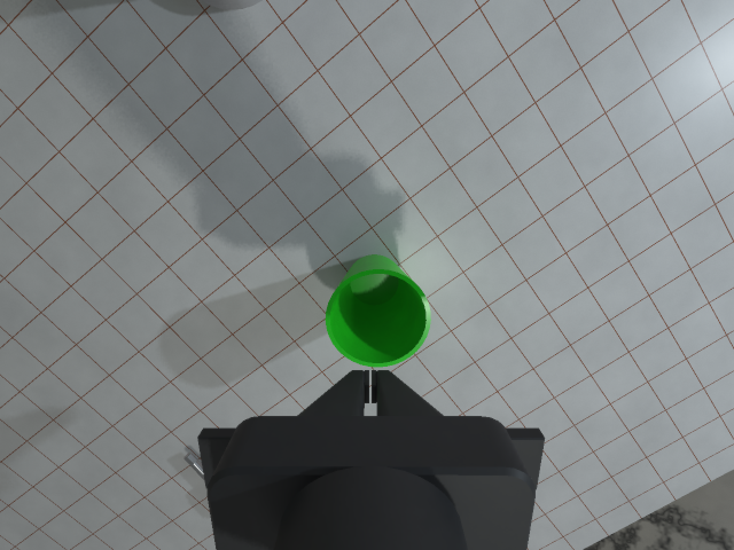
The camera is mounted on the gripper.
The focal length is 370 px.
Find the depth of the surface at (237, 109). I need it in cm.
Approximately 28.7 centimeters
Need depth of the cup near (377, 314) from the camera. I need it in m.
Approximately 0.311 meters
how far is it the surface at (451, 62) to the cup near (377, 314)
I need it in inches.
Approximately 8.0 inches
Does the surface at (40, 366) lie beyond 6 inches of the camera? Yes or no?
Yes
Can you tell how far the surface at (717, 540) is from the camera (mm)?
Approximately 439 millimeters
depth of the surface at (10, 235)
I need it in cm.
Approximately 31.2 centimeters
